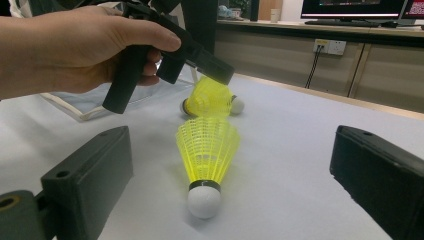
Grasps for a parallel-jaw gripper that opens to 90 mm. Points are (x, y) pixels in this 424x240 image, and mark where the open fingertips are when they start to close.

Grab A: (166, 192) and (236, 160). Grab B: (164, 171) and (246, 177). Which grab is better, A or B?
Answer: B

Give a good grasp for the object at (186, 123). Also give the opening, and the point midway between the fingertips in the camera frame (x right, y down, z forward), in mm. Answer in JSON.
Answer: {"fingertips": [[165, 140], [245, 163]], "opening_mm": 86, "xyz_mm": [-9, 31, 211]}

